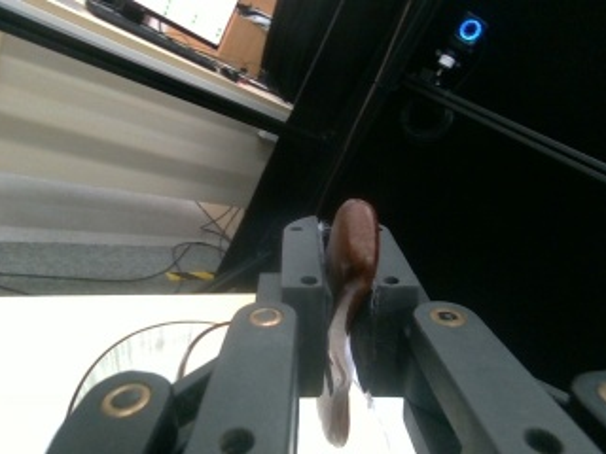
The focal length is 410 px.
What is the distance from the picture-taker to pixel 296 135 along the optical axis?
1.304m

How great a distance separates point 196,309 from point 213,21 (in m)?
1.525

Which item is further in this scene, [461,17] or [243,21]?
[243,21]

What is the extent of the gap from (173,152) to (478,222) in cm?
109.8

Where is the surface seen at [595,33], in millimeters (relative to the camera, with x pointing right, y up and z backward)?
(760, 505, -1078)

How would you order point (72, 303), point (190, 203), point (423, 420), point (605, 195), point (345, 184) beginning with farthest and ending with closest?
point (190, 203) → point (345, 184) → point (605, 195) → point (72, 303) → point (423, 420)

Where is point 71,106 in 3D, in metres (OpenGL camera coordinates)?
(-0.689, 0.357, -1.198)

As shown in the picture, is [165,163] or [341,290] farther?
[165,163]

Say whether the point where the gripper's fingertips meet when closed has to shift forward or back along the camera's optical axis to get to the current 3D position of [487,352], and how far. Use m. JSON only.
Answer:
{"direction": "back", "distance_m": 0.050}

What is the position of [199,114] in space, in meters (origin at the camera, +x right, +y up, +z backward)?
(-0.389, 0.423, -1.535)

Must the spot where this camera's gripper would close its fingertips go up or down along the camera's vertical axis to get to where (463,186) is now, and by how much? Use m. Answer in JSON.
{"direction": "up", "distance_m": 0.133}

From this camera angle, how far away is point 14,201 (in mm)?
1501

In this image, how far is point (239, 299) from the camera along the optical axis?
1.439 feet

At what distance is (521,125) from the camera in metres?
1.189

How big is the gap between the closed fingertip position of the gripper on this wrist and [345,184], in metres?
1.426

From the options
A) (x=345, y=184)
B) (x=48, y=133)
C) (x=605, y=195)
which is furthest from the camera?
(x=345, y=184)

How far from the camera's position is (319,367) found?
81 millimetres

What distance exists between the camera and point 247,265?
1548 millimetres

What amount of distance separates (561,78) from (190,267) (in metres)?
1.504

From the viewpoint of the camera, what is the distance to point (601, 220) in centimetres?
104.5

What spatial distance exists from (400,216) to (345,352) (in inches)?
52.47

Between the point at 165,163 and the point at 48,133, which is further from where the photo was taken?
the point at 165,163

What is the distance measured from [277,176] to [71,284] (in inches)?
30.13

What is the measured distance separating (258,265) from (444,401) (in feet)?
5.034

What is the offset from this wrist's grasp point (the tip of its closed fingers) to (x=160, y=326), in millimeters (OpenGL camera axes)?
(-99, -56, -147)

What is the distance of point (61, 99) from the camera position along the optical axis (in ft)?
3.832

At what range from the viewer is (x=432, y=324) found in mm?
71
